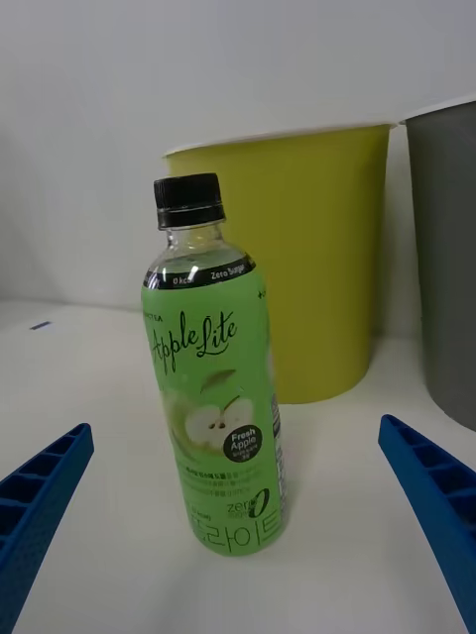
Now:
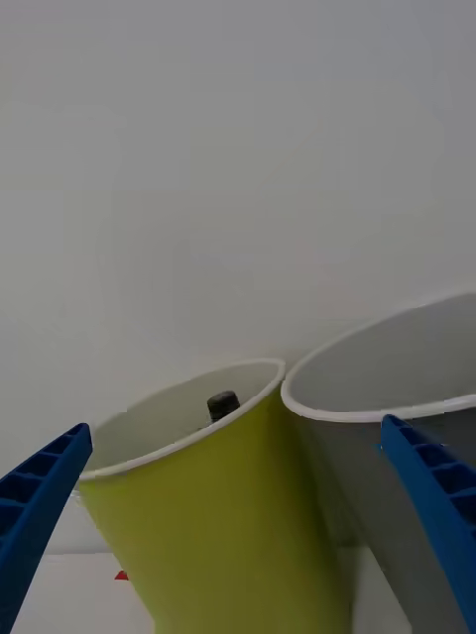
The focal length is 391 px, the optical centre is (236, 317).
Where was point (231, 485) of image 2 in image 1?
[327, 186]
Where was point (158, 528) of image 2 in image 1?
[251, 208]
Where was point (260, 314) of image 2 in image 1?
[371, 80]
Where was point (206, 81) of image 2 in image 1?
out of view
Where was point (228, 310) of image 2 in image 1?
[339, 70]
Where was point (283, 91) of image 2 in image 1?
out of view
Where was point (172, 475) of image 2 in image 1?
[282, 155]
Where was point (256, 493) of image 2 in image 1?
[343, 204]
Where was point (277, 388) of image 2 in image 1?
[386, 123]
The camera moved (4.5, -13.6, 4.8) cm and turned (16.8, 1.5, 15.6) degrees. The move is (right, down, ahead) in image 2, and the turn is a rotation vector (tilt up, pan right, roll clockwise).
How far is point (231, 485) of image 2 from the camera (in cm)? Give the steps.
Same point in image 1: (327, 186)
Lens distortion: small
Corrected for the turn = (327, 186) rotated by (-16.8, -1.5, -15.6) degrees = (290, 288)
Disparity in y = 288 − 485 = -197 px
Pixels from centre = 288 − 317 = -29 px
Depth = (focal length × move down − pixels from centre × move ahead) / disparity = (391 × (-13.6) − (-29) × 4.8) / (-197) = (-5317.6 − (-139.2)) / (-197) = -5178.4 / (-197) = 26.3 cm
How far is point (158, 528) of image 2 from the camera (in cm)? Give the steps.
Same point in image 1: (251, 208)
Lens distortion: small
Corrected for the turn = (251, 208) rotated by (-16.8, -1.5, -15.6) degrees = (227, 325)
Disparity in y = 325 − 528 = -203 px
Pixels from centre = 325 − 317 = 8 px
Depth = (focal length × move down − pixels from centre × move ahead) / disparity = (391 × (-13.6) − 8 × 4.8) / (-203) = (-5317.6 − 38.4) / (-203) = -5356 / (-203) = 26.4 cm
